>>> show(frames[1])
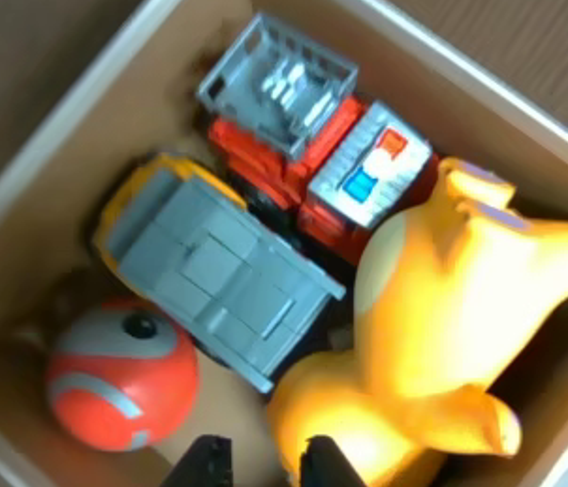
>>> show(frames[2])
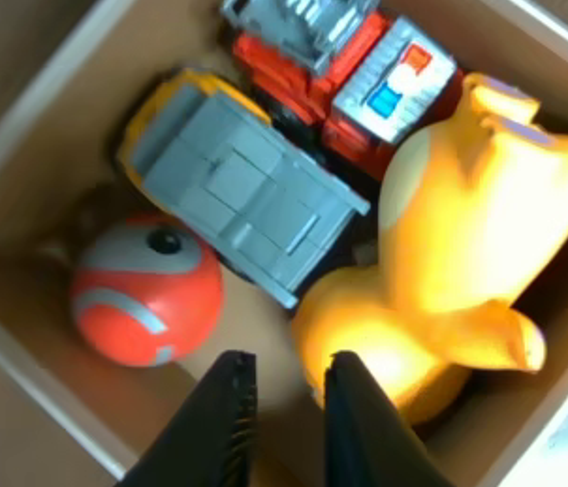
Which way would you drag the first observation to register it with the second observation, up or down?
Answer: up
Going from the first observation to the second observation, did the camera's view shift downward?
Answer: yes
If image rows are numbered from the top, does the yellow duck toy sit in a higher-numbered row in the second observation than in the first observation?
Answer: no
